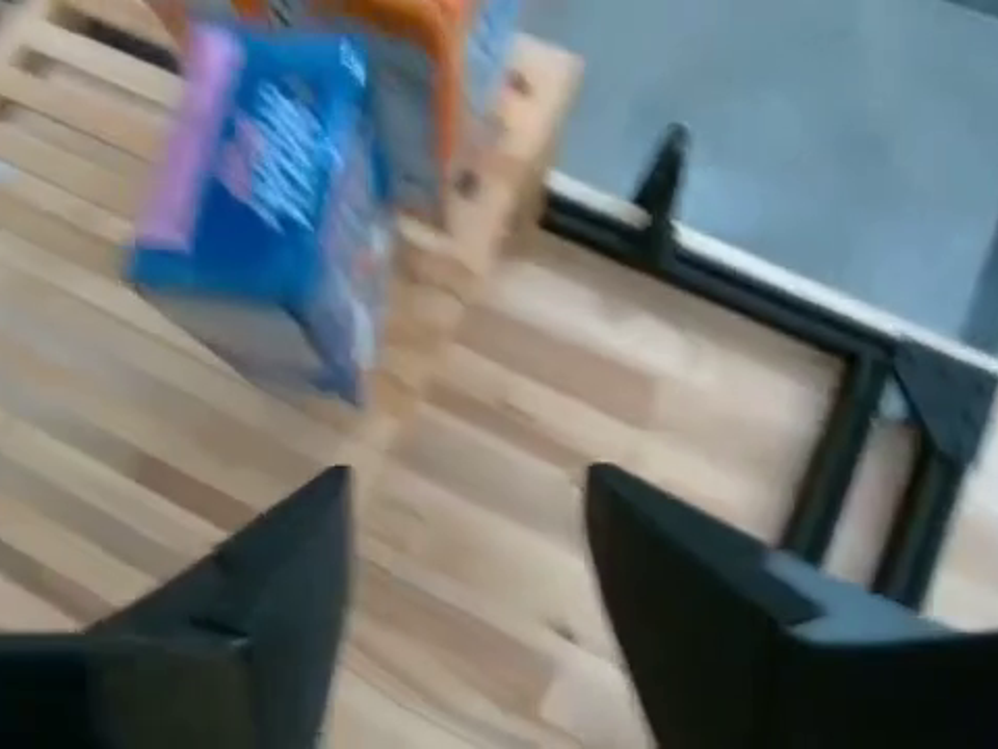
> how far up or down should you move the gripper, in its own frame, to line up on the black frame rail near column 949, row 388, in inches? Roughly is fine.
Move 4 in down.
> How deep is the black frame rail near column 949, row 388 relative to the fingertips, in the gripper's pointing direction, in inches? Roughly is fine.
That'd be 11 in.
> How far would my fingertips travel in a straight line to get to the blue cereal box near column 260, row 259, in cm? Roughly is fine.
I estimate 7 cm.
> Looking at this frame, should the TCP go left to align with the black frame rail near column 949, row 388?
No
